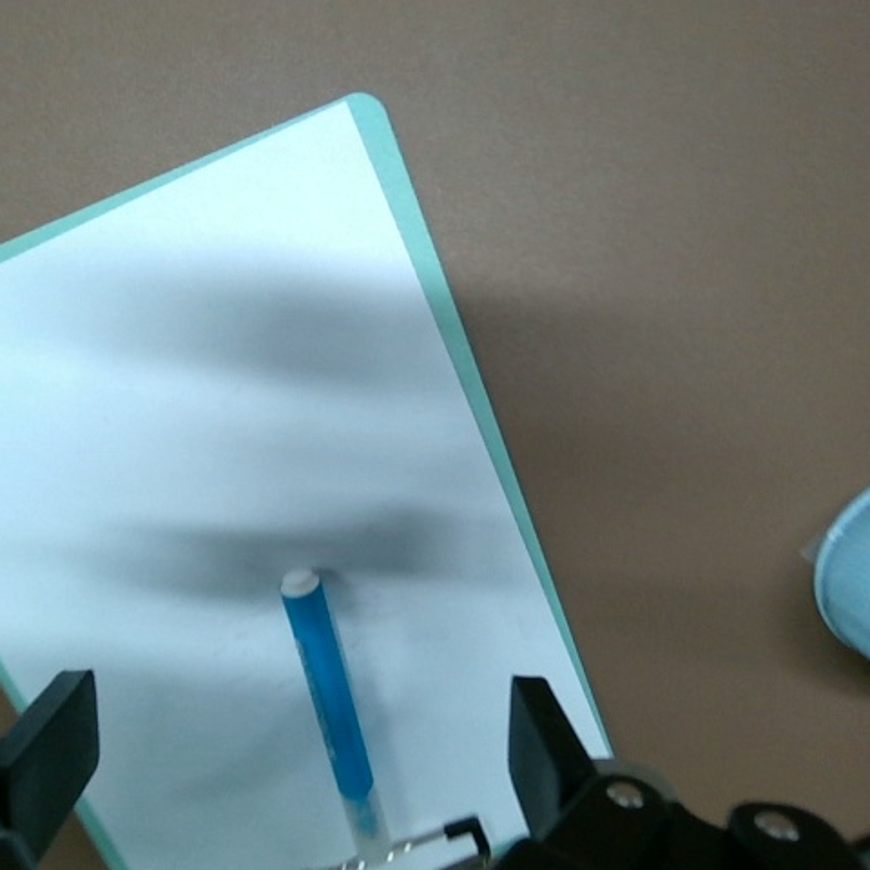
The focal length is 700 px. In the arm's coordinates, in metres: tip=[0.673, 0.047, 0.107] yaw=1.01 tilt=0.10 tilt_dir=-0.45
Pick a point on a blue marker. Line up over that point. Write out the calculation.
Blue marker: pixel (305, 602)
Spot straight below the gripper: (322, 534)
Error right in the image ≈ -0.006 m
Error up in the image ≈ -0.022 m
Image right, in the arm's axes = (cos(yaw), sin(yaw)) = (cos(1.01), sin(1.01)) = (0.532, 0.847)
Image up, in the arm's axes = (-sin(yaw), cos(yaw)) = (-0.847, 0.532)
Move = error right × image right + error up × image up = -0.006 × (0.532, 0.847) + (-0.022) × (-0.847, 0.532) = (0.015, -0.017) m
Target = tip + move = (0.673, 0.047) + (0.015, -0.017) = (0.688, 0.030) m
Distance to move = √(0.015² + (-0.017)²) = 0.023 m
Lined up already (within 0.02 m)? 0.023 ≥ 0.02, so no
